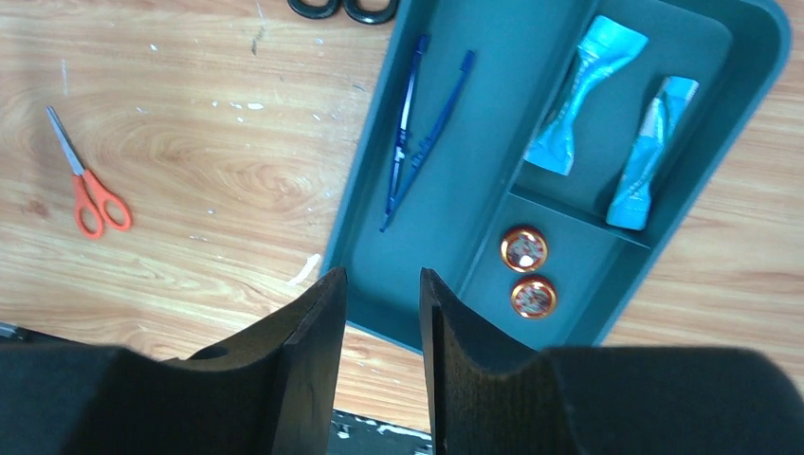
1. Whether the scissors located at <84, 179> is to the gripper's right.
No
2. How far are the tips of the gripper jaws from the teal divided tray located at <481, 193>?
I estimate 10.2 centimeters.
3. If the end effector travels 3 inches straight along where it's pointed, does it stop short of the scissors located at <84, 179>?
Yes
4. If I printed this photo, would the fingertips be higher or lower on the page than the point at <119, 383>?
In the photo, the fingertips appear higher than the point at <119, 383>.
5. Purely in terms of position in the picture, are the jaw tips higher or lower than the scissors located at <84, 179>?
The jaw tips are lower in the picture.
